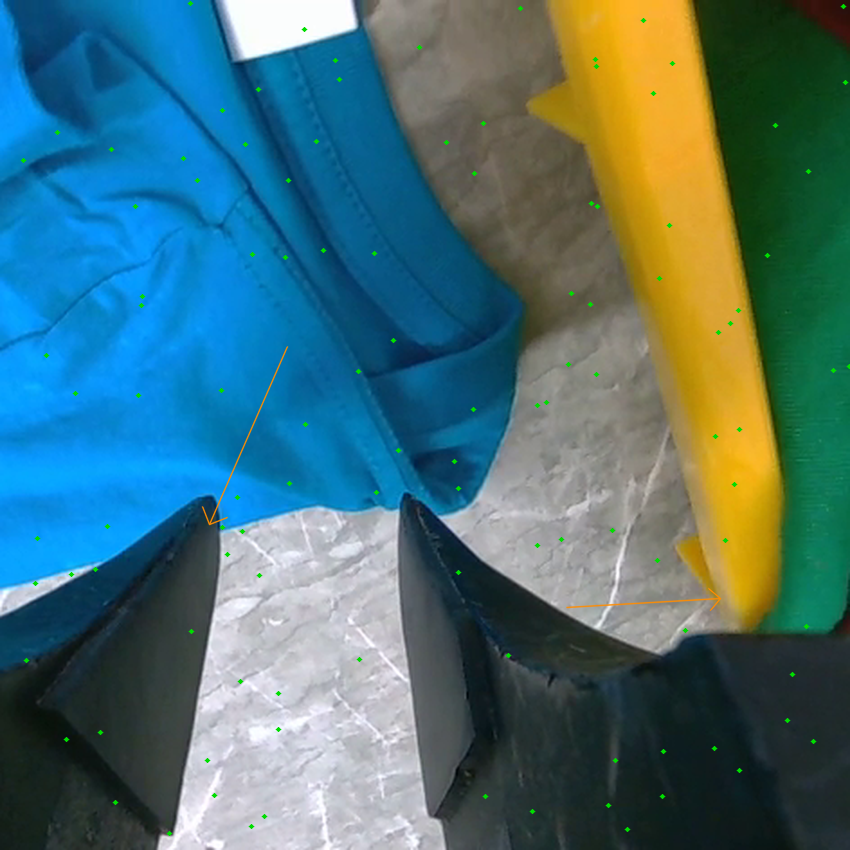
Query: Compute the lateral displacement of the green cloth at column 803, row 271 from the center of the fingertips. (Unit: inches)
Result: 3.0 inches to the right
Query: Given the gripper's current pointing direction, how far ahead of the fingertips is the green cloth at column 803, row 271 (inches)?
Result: 0.2 inches
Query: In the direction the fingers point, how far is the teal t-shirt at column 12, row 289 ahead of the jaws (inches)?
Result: 1.4 inches
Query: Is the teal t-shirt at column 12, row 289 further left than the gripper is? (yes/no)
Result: yes
